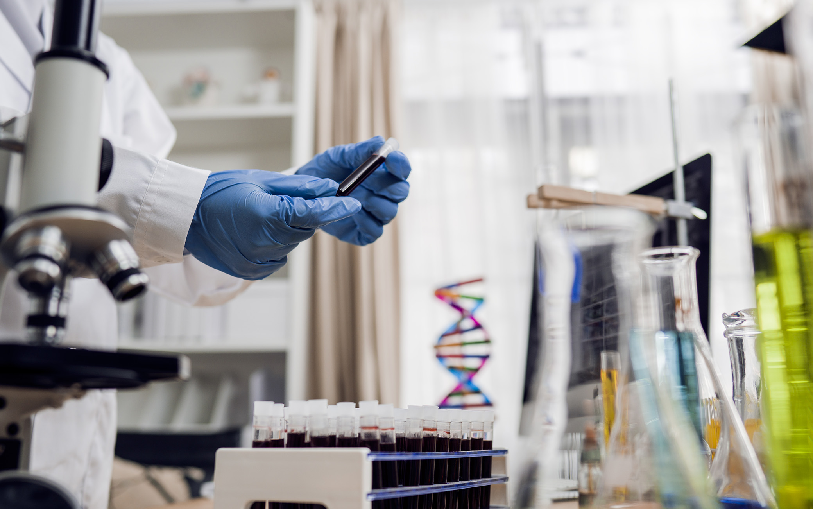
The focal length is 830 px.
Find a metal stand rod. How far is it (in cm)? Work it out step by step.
Pixel: (677, 168)
Edge pixels: (671, 79), (684, 245)
Span in pixels = sqrt((684 - 671)^2 + (245 - 79)^2) = 167 px
Actual span ≈ 16.4 cm
Distance from the camera = focal length * actual span / span in pixels = 830 * 16.4 / 167 = 81.5 cm
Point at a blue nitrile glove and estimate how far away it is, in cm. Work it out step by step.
Pixel: (260, 219)
Edge pixels: (187, 240), (358, 201)
Span in pixels = sqrt((358 - 187)^2 + (240 - 201)^2) = 175 px
Actual span ≈ 15.2 cm
Distance from the camera = focal length * actual span / span in pixels = 830 * 15.2 / 175 = 72.1 cm
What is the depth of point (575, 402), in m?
0.625
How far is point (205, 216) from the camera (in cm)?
73.0
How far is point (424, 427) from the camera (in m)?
0.582
